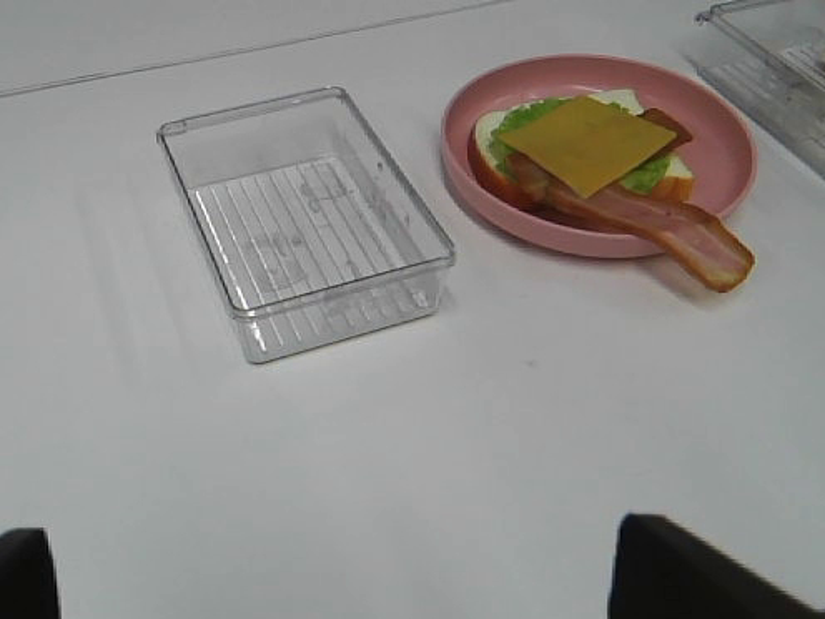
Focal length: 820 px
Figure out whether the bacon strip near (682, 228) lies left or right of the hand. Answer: right
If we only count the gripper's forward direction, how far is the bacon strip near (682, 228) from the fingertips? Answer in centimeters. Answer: 38.4cm
